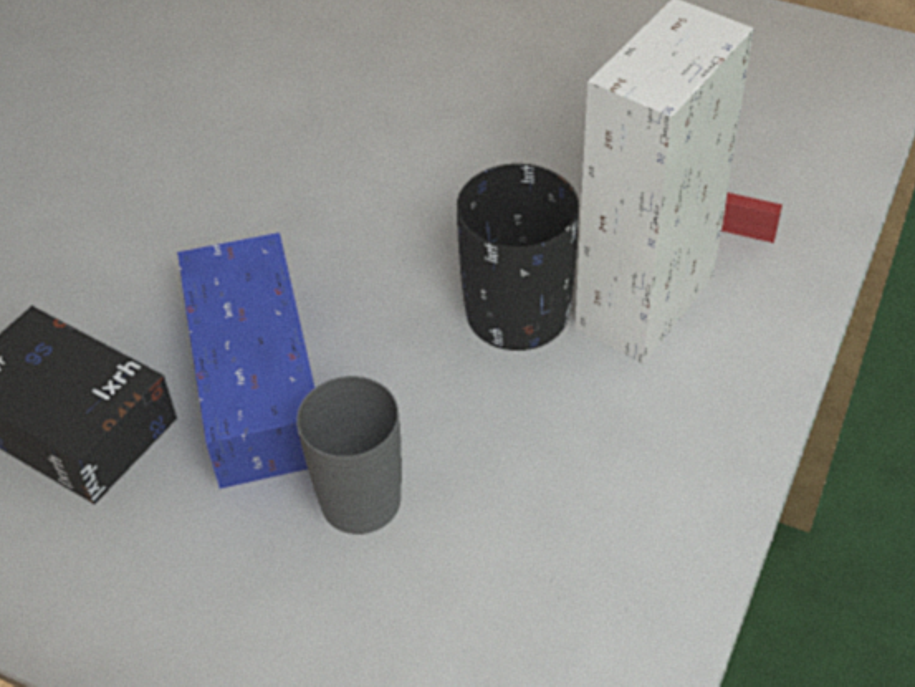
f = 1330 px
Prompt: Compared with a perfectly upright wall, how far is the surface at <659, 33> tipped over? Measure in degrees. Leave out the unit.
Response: 90

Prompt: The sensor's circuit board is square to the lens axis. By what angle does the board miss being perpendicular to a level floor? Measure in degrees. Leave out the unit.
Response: 50

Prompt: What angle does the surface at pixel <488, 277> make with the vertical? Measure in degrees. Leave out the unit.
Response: 1

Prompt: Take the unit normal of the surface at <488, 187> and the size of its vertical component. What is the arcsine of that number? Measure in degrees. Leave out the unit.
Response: 0

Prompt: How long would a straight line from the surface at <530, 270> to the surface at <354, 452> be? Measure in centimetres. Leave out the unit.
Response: 18.7

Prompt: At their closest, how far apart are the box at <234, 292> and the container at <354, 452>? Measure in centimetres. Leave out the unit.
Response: 0.7

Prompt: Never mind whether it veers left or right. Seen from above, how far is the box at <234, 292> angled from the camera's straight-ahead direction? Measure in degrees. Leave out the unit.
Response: 12

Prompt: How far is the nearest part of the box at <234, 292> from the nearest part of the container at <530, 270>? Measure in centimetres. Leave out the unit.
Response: 13.0

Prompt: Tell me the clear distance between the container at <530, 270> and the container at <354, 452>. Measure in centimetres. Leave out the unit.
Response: 13.6

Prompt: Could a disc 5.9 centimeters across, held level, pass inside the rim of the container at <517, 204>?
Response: yep

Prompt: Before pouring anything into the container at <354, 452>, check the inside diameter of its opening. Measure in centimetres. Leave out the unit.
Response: 6.7

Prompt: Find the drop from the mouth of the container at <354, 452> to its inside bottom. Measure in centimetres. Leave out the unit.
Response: 9.8

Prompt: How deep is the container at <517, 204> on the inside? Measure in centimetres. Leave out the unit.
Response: 11.8

